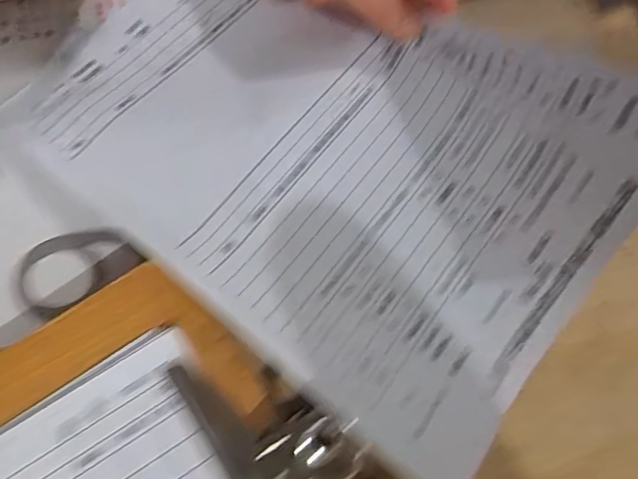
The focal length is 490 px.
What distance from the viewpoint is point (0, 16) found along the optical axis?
261 mm

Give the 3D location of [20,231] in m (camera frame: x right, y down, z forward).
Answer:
(-0.157, -0.004, 0.236)

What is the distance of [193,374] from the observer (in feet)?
0.69

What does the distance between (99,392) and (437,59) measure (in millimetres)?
241

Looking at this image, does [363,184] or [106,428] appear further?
[363,184]

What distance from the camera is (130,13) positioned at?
28.0 cm

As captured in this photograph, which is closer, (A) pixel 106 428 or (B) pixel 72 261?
(A) pixel 106 428

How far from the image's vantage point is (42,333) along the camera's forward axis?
0.692 feet

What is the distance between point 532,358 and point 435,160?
0.11 meters

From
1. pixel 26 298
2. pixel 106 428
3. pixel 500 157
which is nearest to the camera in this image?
pixel 106 428

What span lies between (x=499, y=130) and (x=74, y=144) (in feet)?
0.73

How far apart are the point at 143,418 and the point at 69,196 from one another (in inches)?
4.68

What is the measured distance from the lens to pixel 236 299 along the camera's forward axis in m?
0.23

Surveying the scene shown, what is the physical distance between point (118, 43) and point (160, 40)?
0.082ft

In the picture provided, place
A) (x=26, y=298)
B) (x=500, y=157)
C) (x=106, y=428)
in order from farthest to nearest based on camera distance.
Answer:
(x=500, y=157), (x=26, y=298), (x=106, y=428)

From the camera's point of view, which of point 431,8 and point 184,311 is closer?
point 184,311

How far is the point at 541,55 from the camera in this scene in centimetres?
24.2

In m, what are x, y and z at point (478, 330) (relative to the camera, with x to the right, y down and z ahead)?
(0.070, 0.041, 0.235)

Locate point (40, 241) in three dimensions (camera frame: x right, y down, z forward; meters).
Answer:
(-0.146, 0.001, 0.237)

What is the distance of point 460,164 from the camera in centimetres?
26.7

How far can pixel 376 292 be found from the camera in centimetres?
24.2

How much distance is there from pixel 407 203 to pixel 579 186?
0.07m

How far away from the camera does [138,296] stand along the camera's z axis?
0.22 metres
